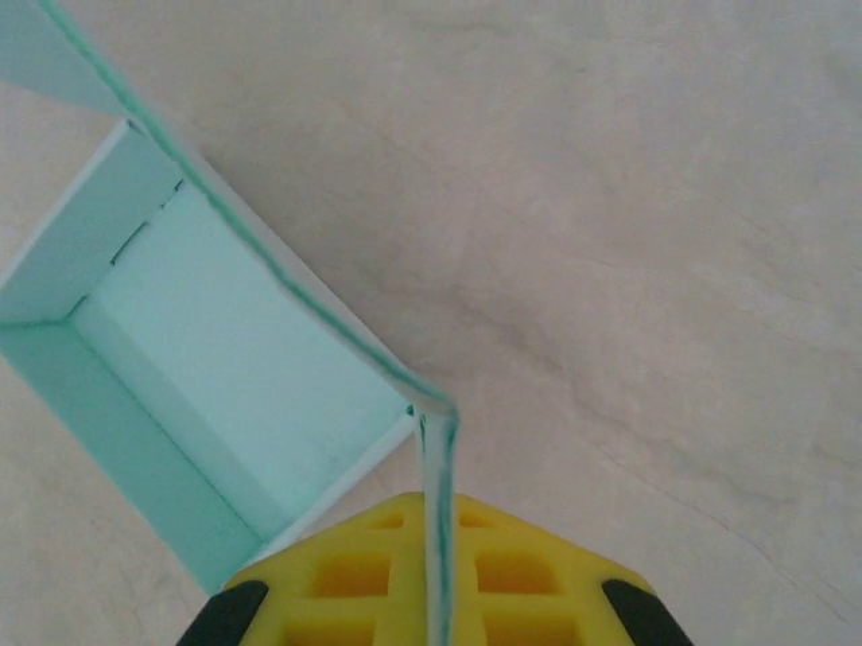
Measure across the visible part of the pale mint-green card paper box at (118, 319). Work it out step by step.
True size ≈ 11.3 cm
Edges: (42, 396), (239, 199)
Size in the image = √((239 − 42)² + (396 − 199)²) = 279 px
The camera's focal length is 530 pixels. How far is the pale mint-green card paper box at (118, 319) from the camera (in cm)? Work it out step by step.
Distance from the camera = focal length × true size ÷ size in the image = 530 × 11.3 ÷ 279 = 21.5 cm
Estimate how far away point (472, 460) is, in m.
0.22
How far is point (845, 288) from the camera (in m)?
0.20
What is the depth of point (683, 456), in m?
0.20
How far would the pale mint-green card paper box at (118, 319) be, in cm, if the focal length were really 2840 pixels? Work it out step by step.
Distance from the camera = focal length × true size ÷ size in the image = 2840 × 11.3 ÷ 279 = 115.0 cm
